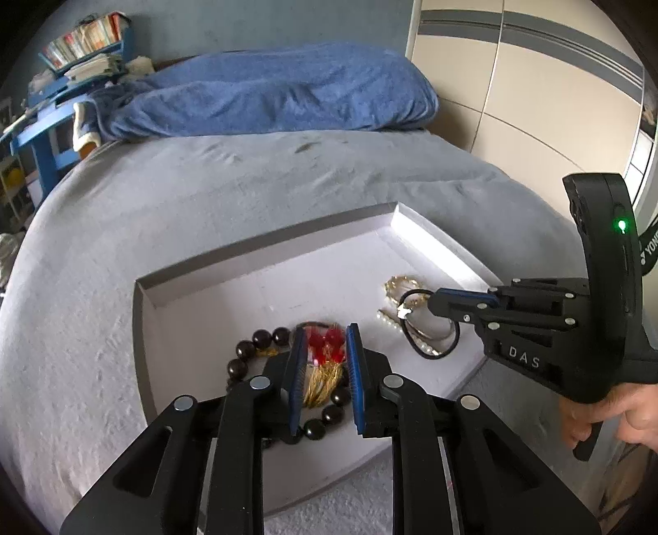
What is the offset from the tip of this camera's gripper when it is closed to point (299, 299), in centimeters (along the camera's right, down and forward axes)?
(-2.5, -1.1, 8.4)

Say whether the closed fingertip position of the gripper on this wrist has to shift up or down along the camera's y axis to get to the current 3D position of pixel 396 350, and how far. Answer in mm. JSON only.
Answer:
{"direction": "down", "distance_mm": 26}

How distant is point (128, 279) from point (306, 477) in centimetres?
24.7

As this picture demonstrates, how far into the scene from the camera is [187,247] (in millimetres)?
254

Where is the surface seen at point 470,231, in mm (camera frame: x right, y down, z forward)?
(214, -61, 340)

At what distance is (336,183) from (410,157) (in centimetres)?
31.5

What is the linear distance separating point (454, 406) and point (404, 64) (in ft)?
3.790

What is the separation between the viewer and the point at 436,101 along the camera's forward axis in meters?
0.797

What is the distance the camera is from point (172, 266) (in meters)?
0.179

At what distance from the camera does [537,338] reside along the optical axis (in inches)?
3.83

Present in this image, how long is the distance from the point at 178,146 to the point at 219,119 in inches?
7.90

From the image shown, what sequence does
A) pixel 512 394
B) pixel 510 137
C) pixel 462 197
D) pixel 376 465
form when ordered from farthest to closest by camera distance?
pixel 510 137
pixel 462 197
pixel 512 394
pixel 376 465

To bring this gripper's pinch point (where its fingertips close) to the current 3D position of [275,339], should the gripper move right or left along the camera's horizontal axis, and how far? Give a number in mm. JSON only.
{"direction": "left", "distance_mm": 38}

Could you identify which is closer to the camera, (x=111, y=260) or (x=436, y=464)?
(x=436, y=464)

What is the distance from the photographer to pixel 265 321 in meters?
0.196

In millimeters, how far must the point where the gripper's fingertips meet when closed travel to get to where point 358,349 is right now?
40

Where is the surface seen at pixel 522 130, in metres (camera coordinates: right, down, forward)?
(1.010, -0.741, 0.879)

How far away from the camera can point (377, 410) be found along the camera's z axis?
6.6 cm

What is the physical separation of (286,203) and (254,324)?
7.89 inches

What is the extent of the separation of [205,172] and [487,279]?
46.8 centimetres

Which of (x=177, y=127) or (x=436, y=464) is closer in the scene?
(x=436, y=464)

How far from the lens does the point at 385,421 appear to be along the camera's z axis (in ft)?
0.201

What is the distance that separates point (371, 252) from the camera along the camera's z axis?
0.269 metres

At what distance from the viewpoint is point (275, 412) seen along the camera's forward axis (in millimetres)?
64

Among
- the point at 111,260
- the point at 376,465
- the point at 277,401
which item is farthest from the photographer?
the point at 111,260

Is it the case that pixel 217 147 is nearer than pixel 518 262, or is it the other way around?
pixel 518 262

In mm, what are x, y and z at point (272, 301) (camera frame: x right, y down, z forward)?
(-48, 25, 211)
